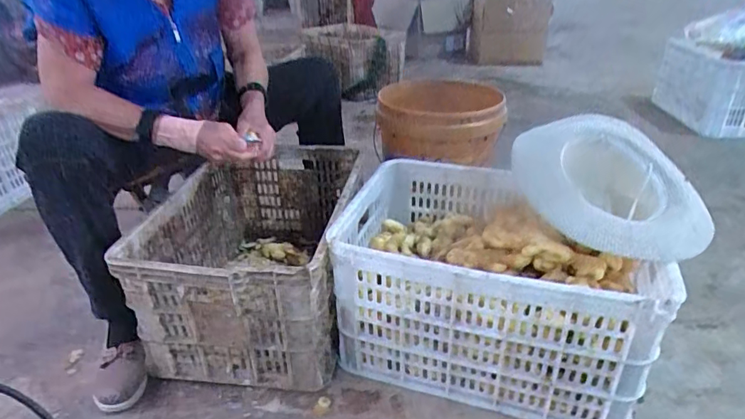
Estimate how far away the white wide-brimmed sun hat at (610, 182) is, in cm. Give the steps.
Endpoints: (544, 124), (681, 261)
Actual size ~ 33.9 cm
Size in the image = sqrt((681 - 544)**2 + (261 - 124)**2) = 194 px
Focal length ~ 490 px
Distance = focal length * actual size / size in the image = 490 * 33.9 / 194 = 85.6 cm
